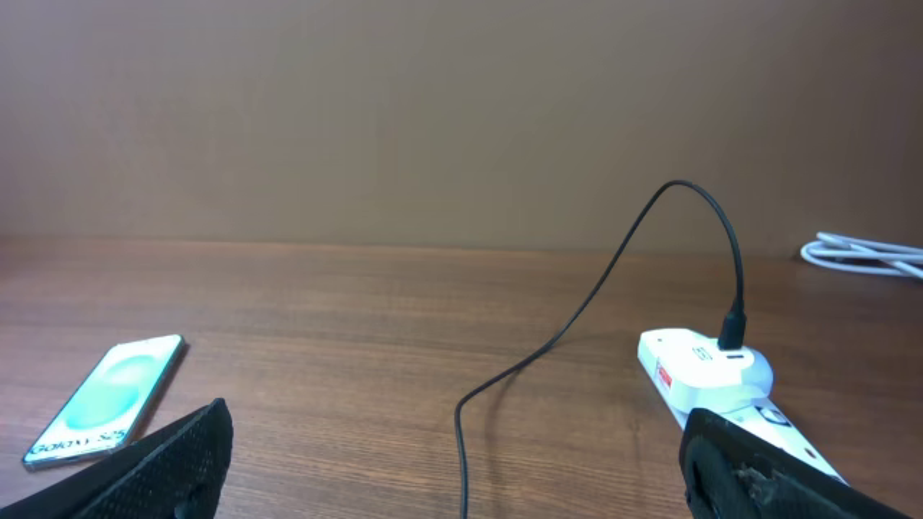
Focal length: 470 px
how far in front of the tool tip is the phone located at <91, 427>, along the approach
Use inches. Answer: It's 7.5 in.
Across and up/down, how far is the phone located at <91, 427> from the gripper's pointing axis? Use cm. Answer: It's 27.7 cm left and 19.1 cm down in the gripper's frame.
